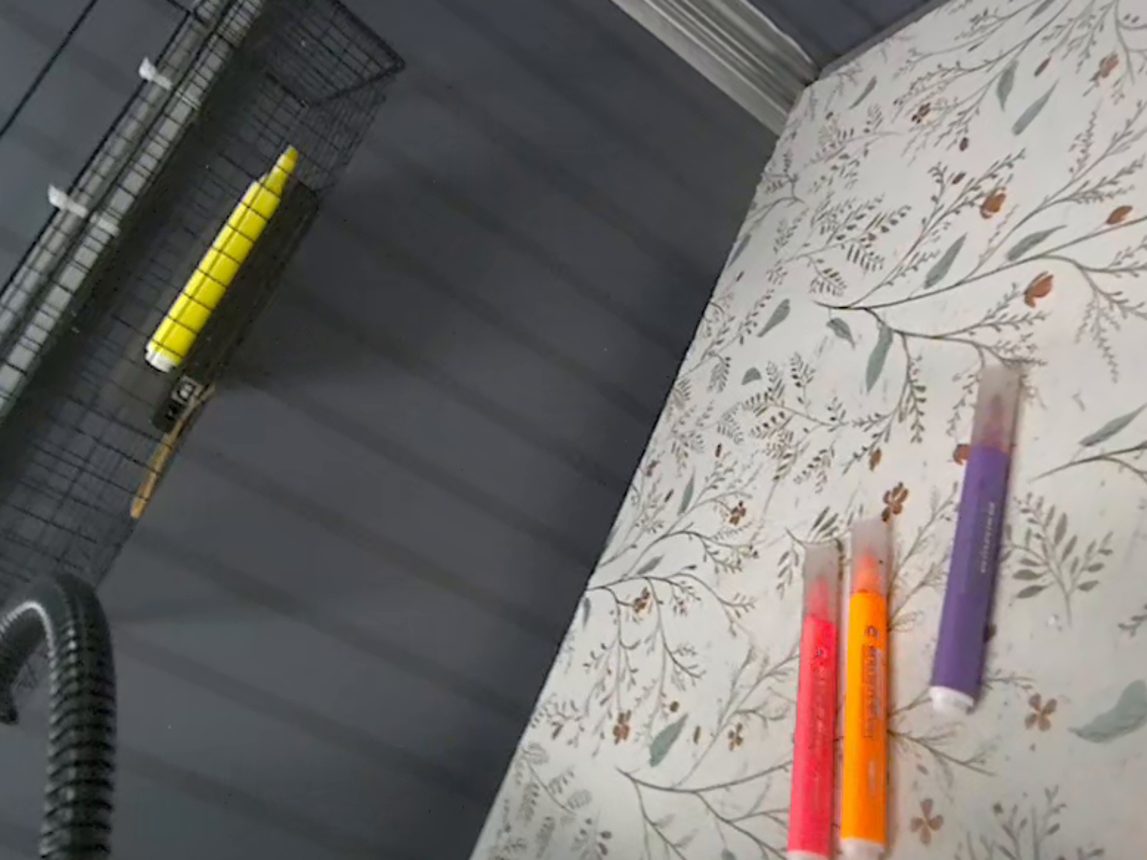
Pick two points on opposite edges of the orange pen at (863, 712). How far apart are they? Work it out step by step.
Real size ≈ 13.1 cm
Endpoints: (863, 519), (863, 859)
Apparent size = 859 - 519 = 340 px
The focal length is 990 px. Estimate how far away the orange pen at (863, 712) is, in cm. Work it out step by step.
Depth = focal length × real size / apparent size = 990 × 13.1 / 340 = 38.1 cm
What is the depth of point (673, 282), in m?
0.776
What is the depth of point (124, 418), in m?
0.595
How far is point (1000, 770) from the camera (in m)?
0.322
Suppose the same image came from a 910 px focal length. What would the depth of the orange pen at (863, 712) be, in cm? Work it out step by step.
Depth = focal length × real size / apparent size = 910 × 13.1 / 340 = 35.1 cm
